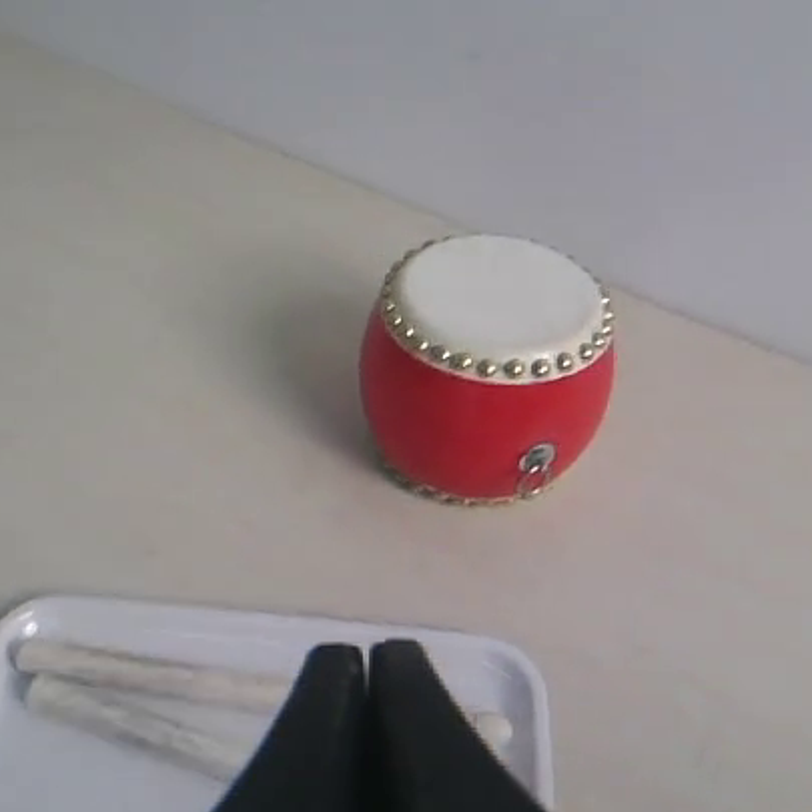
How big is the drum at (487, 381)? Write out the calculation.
Real span ~ 14.6 cm
Edge pixels: (487, 235), (487, 502)
Apparent span = 502 - 235 = 267 px
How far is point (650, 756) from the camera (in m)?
0.44
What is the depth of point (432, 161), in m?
0.72
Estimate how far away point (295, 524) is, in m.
0.53
